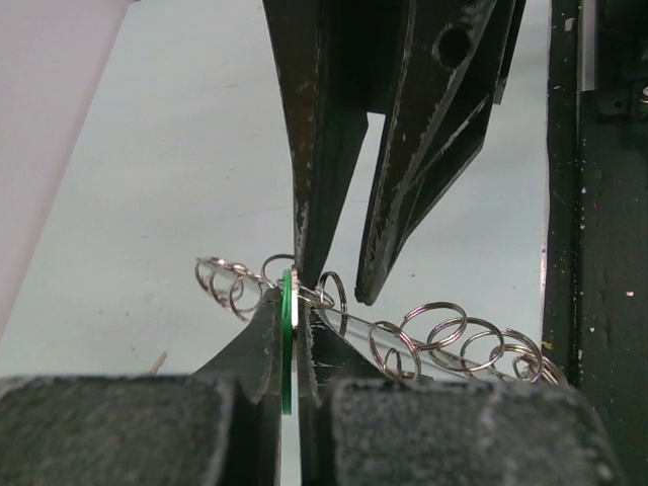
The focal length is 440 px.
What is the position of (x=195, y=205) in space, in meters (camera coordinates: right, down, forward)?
(-0.164, -0.048, 0.548)

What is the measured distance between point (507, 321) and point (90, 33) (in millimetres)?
801

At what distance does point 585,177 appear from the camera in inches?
14.82

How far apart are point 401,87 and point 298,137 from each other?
0.111 feet

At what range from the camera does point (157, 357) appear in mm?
489

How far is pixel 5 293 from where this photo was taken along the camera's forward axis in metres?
0.623

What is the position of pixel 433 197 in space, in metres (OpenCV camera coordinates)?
(0.039, -0.016, 0.160)

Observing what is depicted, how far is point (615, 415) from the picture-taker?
1.029ft

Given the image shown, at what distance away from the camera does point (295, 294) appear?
13.2 cm

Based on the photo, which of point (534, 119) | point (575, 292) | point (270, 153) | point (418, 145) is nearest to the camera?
point (418, 145)

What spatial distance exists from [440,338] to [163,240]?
362 mm

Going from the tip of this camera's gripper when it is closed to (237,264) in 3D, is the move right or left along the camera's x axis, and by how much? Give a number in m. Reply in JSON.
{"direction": "left", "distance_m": 0.086}

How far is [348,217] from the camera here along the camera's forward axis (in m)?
0.454

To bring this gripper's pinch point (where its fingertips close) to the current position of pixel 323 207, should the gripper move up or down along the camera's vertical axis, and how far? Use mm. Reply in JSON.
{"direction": "up", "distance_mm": 31}

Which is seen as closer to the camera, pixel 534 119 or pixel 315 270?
pixel 315 270

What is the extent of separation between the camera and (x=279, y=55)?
12.5 centimetres

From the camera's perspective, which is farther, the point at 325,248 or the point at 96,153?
the point at 96,153

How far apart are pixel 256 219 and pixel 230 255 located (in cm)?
5.2

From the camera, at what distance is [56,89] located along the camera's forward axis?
68.6cm

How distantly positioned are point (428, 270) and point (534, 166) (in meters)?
0.132

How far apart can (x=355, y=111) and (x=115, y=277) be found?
0.508 metres

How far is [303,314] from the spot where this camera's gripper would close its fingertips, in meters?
0.035

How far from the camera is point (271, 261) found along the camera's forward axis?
1.553 ft

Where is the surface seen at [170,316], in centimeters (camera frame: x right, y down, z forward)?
(-18.1, 8.6, 50.2)

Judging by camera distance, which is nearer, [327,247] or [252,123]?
[327,247]

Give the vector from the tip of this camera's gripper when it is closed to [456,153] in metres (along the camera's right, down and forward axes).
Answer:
(0.059, -0.052, 0.013)

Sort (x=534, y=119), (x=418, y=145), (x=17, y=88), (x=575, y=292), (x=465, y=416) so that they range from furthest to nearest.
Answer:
1. (x=17, y=88)
2. (x=534, y=119)
3. (x=575, y=292)
4. (x=418, y=145)
5. (x=465, y=416)
